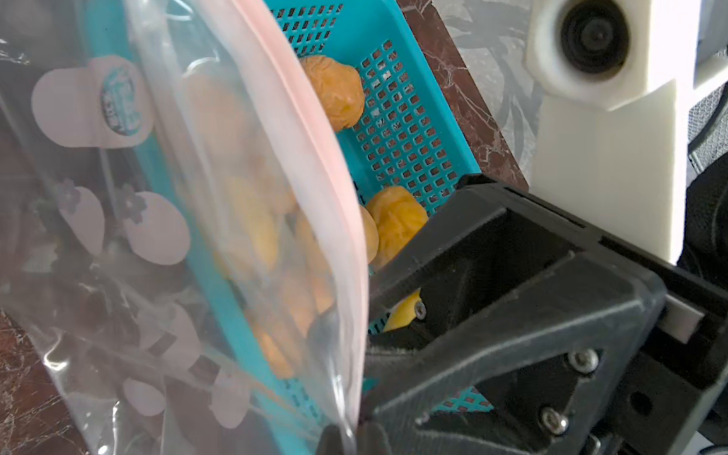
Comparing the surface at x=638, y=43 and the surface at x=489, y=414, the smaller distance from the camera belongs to the surface at x=638, y=43.
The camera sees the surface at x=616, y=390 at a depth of 0.133m.
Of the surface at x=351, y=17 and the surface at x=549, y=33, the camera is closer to the surface at x=549, y=33.
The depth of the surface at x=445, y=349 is 0.107m.
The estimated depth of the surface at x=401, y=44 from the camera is 0.375m.
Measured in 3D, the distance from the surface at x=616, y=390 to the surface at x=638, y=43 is 0.094m.
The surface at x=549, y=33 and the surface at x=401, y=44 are 0.282m apart.
